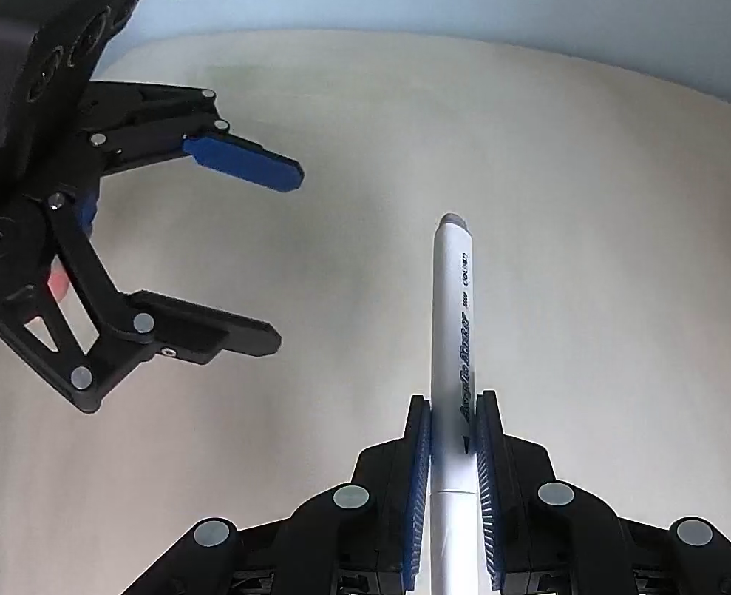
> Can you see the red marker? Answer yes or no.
no
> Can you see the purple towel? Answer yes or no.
no
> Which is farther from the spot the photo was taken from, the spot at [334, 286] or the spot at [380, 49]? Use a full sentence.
Between the spot at [334, 286] and the spot at [380, 49], the greater distance from the camera belongs to the spot at [380, 49].
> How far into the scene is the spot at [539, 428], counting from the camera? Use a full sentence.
The photo places the spot at [539, 428] at a depth of 0.216 metres.
